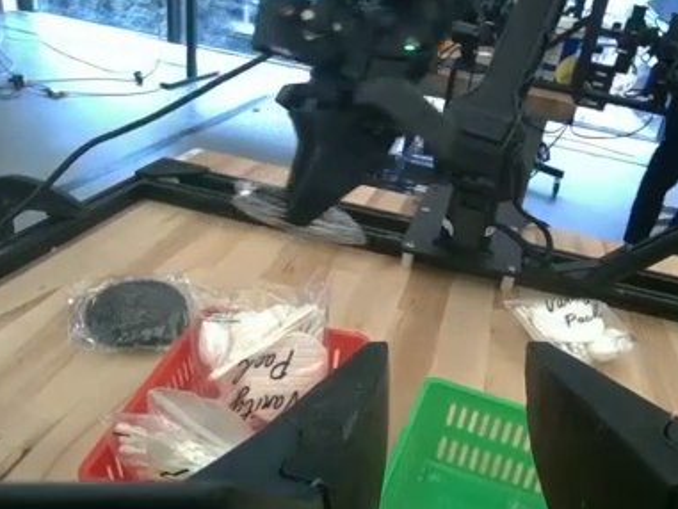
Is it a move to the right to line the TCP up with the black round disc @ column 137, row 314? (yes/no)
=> no
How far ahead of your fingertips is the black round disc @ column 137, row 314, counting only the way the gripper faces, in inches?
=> Around 12.1 inches forward.
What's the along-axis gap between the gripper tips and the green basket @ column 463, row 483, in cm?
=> 19.5 centimeters or so.
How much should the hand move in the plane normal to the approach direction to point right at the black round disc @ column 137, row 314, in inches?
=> It's 8.8 inches left and 5.2 inches down.
